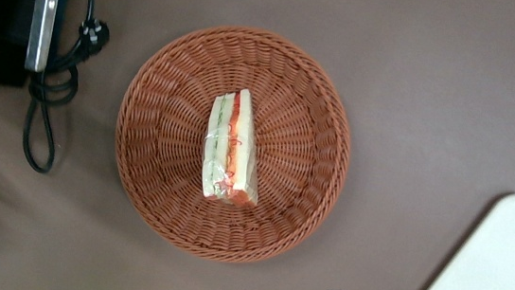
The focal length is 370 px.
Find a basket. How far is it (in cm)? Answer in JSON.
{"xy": [303, 138], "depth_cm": 48.3}
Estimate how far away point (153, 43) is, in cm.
49.6
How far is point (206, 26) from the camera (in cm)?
48.7
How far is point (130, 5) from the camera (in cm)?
49.1
